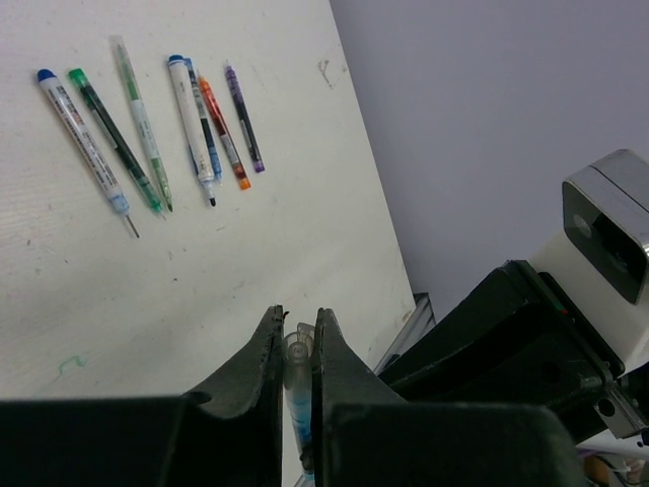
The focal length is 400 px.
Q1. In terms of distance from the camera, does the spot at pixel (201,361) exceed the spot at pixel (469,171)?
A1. No.

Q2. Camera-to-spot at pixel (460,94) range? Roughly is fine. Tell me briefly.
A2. Estimated at 0.65 metres.

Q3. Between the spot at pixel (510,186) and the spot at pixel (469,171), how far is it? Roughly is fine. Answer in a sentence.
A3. It comes to 0.07 metres.

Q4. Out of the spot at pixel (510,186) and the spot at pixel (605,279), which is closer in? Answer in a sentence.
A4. The spot at pixel (605,279) is in front.

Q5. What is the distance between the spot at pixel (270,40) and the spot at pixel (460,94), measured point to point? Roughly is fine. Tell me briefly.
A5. ~0.33 metres

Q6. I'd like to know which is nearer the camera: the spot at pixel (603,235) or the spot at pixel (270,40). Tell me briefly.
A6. Should be the spot at pixel (603,235).

